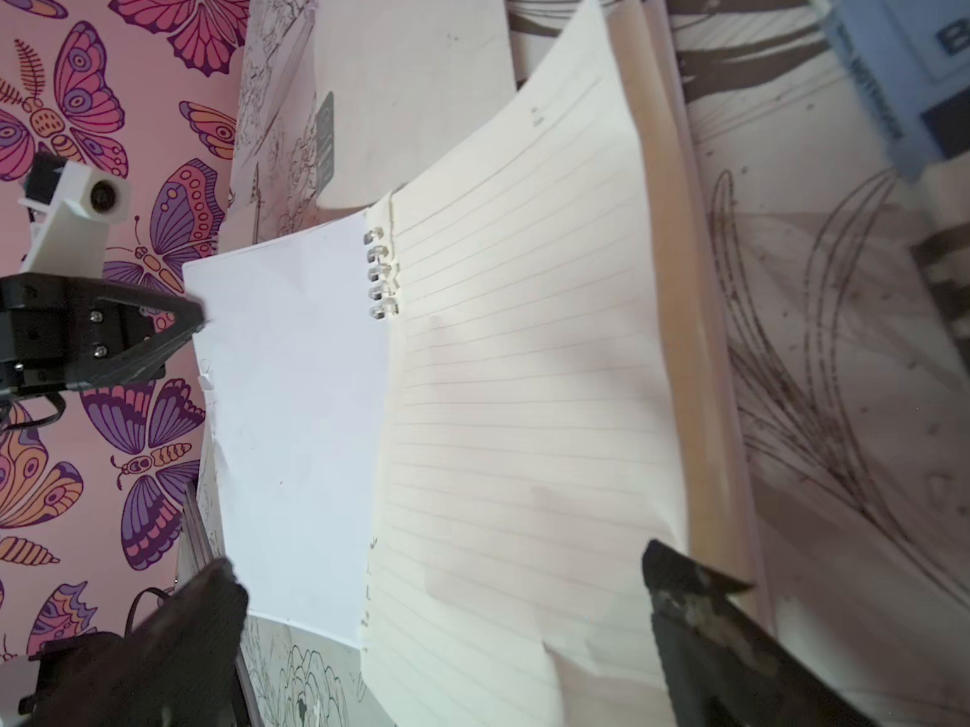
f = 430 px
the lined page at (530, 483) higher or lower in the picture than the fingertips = higher
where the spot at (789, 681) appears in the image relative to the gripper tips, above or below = below
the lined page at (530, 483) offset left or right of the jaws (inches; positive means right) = +1.1
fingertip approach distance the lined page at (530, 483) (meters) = 0.045
